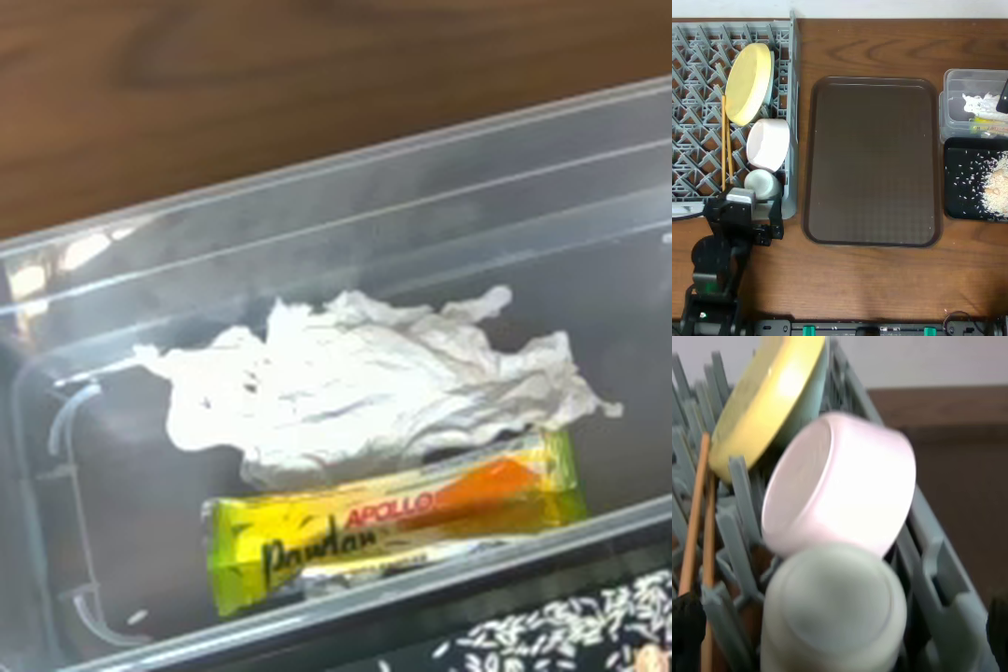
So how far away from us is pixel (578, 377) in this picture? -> approximately 35.5 centimetres
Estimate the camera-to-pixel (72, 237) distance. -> approximately 30.5 centimetres
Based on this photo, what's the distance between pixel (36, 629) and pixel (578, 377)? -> approximately 20.7 centimetres
